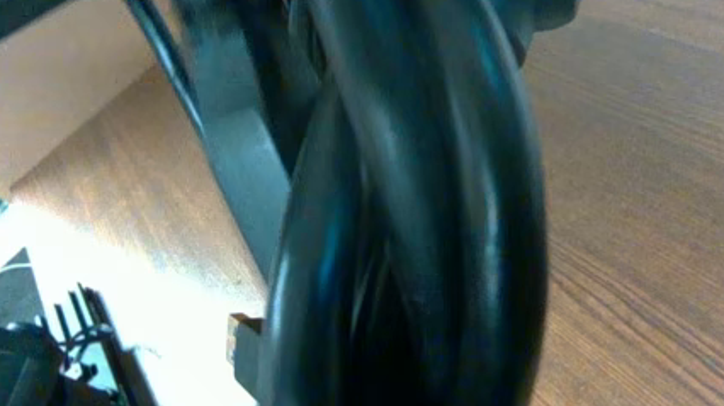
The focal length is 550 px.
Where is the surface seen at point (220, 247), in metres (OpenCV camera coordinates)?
(-0.154, 0.047, 0.612)

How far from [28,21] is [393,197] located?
96 millimetres

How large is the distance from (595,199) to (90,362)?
1.643ft

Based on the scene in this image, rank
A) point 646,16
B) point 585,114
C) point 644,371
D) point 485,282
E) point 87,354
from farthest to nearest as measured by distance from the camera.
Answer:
point 87,354
point 646,16
point 585,114
point 644,371
point 485,282

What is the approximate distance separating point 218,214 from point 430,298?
0.607 metres

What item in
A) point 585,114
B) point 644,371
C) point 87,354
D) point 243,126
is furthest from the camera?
point 87,354

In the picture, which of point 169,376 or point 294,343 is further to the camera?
point 169,376

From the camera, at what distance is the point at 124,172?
2.566 feet

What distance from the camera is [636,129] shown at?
471 mm

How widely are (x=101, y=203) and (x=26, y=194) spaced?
193mm

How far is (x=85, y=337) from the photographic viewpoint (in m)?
0.588

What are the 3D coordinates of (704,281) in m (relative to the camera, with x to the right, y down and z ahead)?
(0.242, 0.055, 0.381)

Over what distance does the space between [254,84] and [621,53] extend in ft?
1.728

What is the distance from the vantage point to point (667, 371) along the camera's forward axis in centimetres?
36.2

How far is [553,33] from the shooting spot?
1.912ft

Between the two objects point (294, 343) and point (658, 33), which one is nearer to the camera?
point (294, 343)

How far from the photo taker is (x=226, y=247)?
60.7 centimetres

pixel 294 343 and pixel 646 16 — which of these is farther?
pixel 646 16

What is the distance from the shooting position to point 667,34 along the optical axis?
20.24 inches

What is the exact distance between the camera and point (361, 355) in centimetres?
6.5

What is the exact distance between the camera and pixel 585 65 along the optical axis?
0.537 metres

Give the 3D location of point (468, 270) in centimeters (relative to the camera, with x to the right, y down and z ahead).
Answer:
(1.1, 0.7, 5.9)

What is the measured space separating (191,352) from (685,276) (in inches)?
17.16
